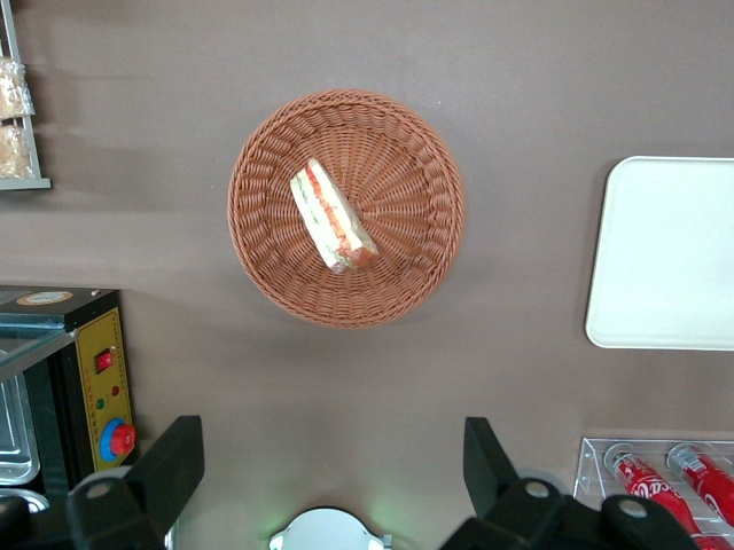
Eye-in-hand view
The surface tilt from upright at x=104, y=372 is 0 deg.
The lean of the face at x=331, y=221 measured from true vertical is 51 deg.
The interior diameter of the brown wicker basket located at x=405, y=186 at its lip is 0.278 meters.
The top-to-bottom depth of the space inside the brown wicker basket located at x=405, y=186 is 0.045 meters.
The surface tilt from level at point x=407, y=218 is 1 deg.
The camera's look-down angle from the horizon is 76 deg.
